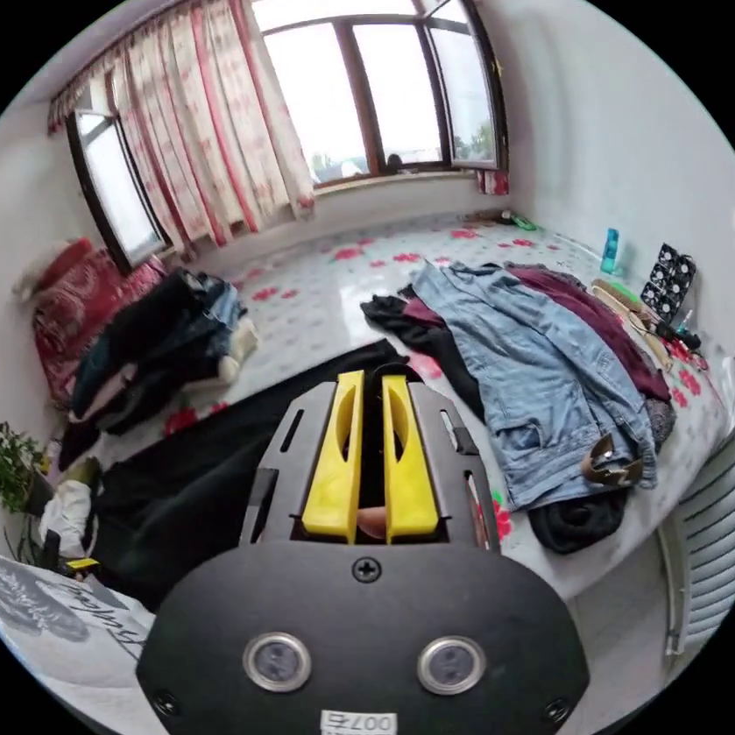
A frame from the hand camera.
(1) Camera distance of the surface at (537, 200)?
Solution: Looks like 132 cm.
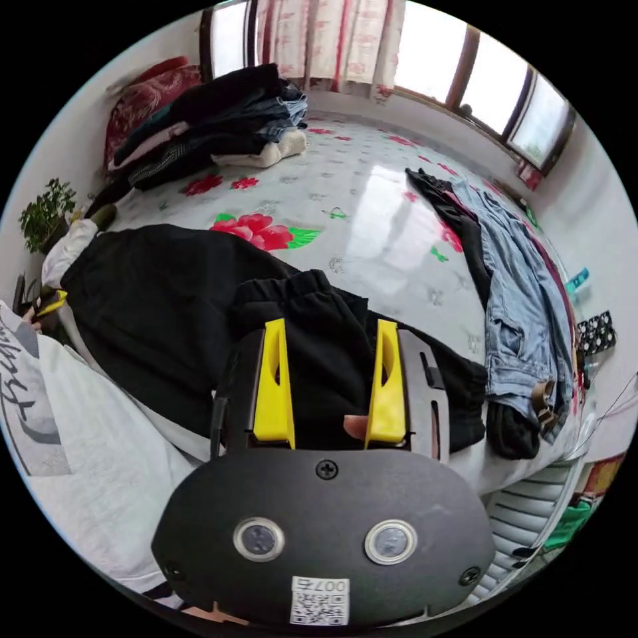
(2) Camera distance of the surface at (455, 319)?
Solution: Looks like 30 cm.
